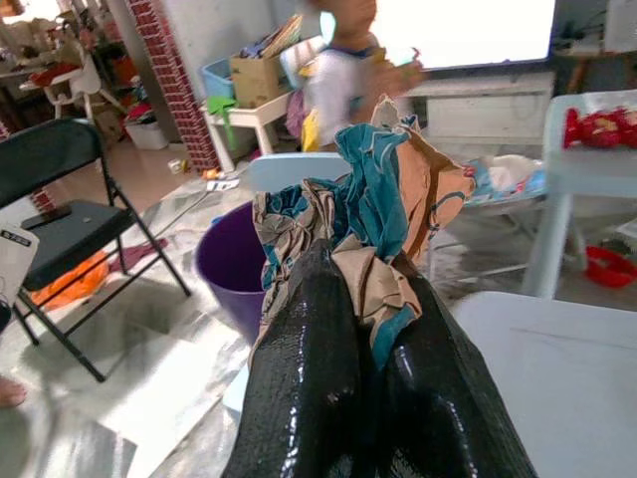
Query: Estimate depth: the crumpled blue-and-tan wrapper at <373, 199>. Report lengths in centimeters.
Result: 8.2 centimeters, roughly.
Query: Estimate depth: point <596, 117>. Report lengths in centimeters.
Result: 86.4 centimeters, roughly.
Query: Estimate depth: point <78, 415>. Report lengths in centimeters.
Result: 116.2 centimeters, roughly.
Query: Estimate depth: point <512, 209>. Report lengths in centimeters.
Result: 97.9 centimeters, roughly.
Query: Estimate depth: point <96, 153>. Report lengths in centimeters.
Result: 125.1 centimeters, roughly.
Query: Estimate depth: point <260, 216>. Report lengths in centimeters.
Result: 15.1 centimeters, roughly.
